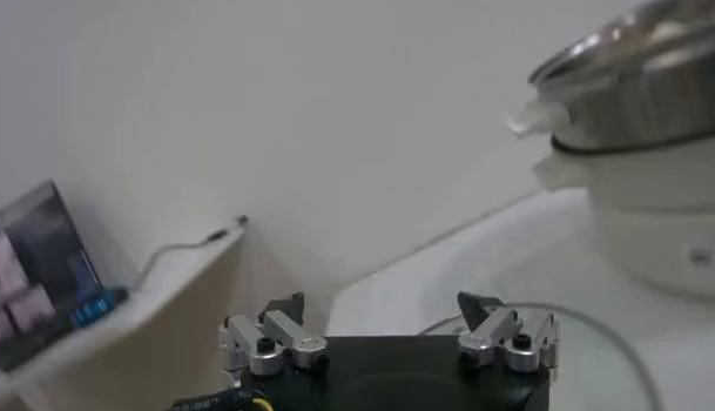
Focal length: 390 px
Is the steamer @ 640,102 in excess of 10 cm from the lens? Answer yes or no.
Yes
Depth estimate for point 616,318, please.
Its depth is about 34.5 cm.
I'm checking: point 504,296 further than 20 cm from the camera? Answer yes or no.
Yes
Guess how far point 386,150 is from the lens.
Roughly 69.0 cm from the viewpoint.
The steamer @ 640,102 and point 386,150: distance?
Close to 44.8 cm.
